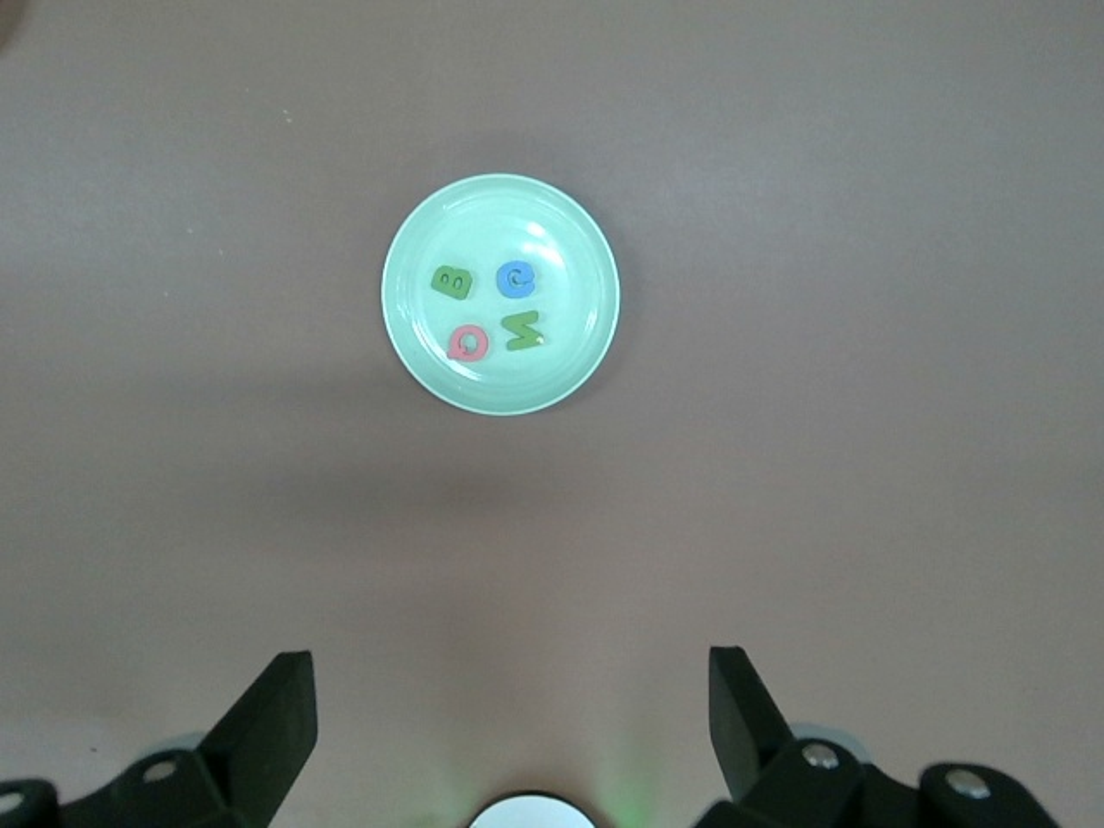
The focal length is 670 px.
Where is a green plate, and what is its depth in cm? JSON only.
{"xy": [501, 268], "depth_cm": 57.0}
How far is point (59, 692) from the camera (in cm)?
67.1
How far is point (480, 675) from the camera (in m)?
0.653
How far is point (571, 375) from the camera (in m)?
0.574
